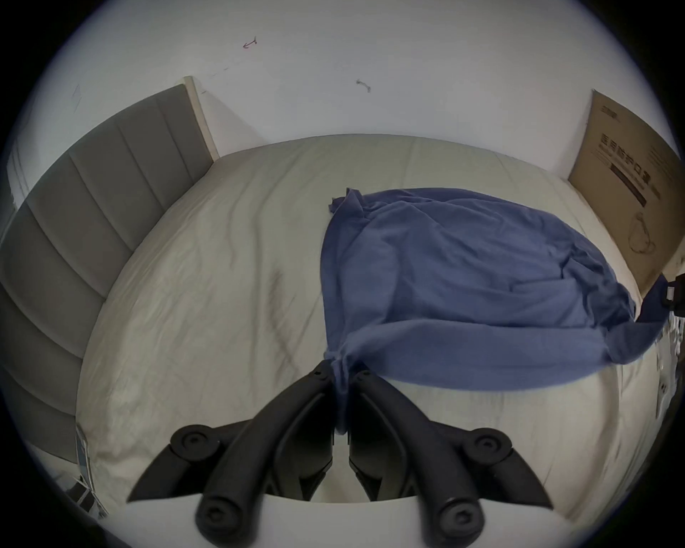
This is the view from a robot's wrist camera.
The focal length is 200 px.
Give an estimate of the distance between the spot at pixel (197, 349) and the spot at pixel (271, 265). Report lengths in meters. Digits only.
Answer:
0.134
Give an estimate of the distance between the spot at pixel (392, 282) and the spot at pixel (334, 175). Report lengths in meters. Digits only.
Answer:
0.267
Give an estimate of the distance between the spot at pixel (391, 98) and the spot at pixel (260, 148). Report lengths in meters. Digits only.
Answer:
0.449
